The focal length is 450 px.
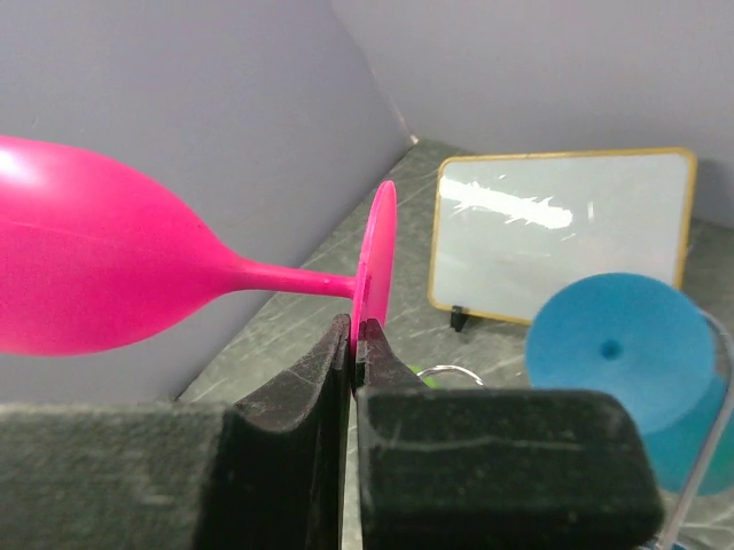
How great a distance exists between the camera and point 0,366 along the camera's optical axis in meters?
0.68

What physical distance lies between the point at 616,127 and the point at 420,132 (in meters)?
0.45

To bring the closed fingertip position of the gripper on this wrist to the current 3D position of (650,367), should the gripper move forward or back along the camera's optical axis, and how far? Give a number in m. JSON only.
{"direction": "forward", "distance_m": 0.036}

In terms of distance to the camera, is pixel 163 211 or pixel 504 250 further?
pixel 504 250

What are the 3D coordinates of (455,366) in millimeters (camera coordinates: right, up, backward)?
(108, -127, -606)

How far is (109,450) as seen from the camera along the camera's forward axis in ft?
0.10

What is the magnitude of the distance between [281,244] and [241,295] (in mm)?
125

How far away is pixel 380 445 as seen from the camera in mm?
32

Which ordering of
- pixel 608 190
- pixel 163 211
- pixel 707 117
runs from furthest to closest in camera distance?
pixel 608 190 → pixel 707 117 → pixel 163 211

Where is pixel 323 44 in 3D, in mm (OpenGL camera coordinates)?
(-89, 392, -771)

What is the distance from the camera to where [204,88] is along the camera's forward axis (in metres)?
0.69

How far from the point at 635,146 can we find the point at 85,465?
0.63 metres

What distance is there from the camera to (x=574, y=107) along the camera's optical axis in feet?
1.85

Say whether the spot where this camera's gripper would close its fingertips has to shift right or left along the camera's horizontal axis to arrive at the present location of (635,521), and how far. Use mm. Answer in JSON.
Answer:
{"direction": "right", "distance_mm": 20}

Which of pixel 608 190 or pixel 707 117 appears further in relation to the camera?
pixel 608 190

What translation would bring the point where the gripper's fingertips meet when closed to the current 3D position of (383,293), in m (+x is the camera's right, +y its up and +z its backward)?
(0.006, 0.008, -0.032)

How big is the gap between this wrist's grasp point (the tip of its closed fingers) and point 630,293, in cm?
13.1

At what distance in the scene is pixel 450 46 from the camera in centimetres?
63.8

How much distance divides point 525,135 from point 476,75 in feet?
0.39

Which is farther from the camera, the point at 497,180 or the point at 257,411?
the point at 497,180

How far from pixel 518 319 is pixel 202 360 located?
0.62 m

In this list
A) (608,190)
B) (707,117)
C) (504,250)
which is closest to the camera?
(707,117)

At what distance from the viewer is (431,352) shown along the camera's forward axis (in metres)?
0.64

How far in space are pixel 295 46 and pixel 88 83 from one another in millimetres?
315

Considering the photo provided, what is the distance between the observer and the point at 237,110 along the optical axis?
0.73 meters

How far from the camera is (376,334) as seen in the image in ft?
0.44

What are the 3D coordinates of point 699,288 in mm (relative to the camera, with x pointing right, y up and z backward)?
(371, -19, -512)
